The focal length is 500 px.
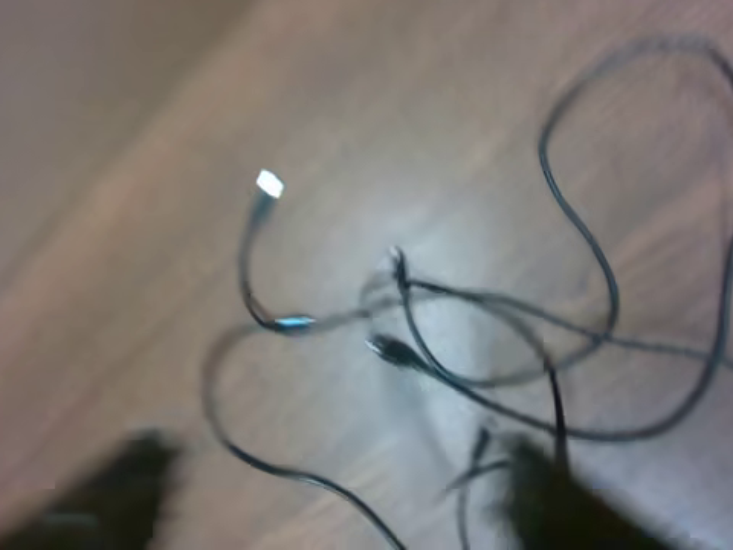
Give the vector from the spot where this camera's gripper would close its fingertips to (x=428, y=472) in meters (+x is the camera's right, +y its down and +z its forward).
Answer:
(0.054, 0.125, 0.306)

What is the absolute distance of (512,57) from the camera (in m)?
0.400

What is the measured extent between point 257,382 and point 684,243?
14.01 inches

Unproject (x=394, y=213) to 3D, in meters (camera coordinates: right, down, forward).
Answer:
(0.023, -0.052, 0.418)

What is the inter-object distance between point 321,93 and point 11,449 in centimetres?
49.2

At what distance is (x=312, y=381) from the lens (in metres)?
0.429

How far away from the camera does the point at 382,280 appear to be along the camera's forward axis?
0.418 metres

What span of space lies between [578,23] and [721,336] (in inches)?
10.02

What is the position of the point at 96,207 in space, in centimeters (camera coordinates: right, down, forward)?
(-27.8, -7.0, 49.5)

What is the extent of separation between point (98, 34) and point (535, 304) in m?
0.407

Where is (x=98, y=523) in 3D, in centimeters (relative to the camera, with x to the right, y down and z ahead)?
(-3.4, 3.2, 6.1)

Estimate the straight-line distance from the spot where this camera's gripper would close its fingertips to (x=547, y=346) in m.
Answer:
0.322

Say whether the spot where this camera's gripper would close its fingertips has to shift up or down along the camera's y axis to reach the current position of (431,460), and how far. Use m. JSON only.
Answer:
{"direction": "down", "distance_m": 0.115}

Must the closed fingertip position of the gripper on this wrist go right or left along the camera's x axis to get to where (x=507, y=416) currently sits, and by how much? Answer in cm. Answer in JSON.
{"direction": "right", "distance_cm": 11.3}

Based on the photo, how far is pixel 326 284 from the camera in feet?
1.409

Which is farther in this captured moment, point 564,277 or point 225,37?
point 225,37

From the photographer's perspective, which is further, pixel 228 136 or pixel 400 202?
pixel 228 136

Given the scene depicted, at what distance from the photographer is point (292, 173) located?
443 mm

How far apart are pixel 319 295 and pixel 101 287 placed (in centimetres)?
23.6

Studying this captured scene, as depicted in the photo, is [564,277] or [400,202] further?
[400,202]

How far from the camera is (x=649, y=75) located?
37.4cm

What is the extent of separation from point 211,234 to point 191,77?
158 millimetres

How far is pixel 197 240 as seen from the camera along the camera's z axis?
1.522 ft

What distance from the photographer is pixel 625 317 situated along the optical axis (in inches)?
14.59

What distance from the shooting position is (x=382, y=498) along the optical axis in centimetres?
40.9
